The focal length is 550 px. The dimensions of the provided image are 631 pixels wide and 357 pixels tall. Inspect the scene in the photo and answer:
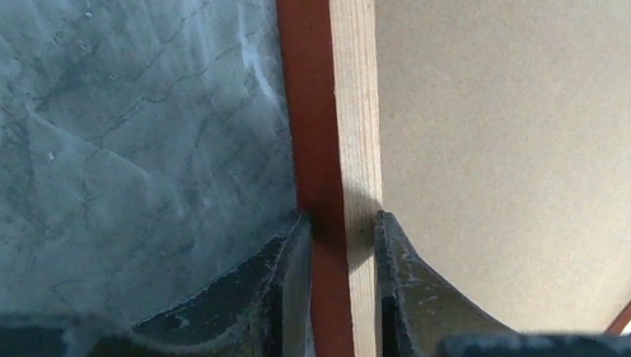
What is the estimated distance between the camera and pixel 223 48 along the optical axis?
0.125 metres

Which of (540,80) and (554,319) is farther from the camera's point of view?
(554,319)

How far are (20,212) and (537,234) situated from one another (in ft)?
0.689

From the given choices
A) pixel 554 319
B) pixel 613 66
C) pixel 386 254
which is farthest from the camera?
pixel 554 319

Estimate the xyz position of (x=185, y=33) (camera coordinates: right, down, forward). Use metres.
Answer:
(-0.027, -0.031, 0.118)

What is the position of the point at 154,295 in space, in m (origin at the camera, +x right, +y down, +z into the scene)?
(-0.037, 0.027, 0.132)

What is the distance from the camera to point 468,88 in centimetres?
17.8

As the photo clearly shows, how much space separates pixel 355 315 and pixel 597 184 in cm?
18.7

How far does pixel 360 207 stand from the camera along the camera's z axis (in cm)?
14.5

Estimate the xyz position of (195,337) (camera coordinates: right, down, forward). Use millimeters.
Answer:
(-15, 20, 71)

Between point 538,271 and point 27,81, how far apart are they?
0.232m

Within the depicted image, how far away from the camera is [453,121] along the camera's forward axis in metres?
0.178

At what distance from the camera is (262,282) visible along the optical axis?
0.313 ft

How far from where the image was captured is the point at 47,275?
0.114 meters

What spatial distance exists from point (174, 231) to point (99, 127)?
31mm

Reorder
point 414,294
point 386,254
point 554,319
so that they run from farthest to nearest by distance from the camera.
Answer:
point 554,319 → point 386,254 → point 414,294

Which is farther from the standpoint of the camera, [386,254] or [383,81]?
[383,81]

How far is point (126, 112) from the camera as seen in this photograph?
0.115m

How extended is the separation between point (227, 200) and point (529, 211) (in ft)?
0.494

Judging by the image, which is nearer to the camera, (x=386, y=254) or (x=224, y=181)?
(x=386, y=254)

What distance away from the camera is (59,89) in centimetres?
10.5

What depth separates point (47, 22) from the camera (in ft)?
0.331

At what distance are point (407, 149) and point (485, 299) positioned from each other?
9.8 cm
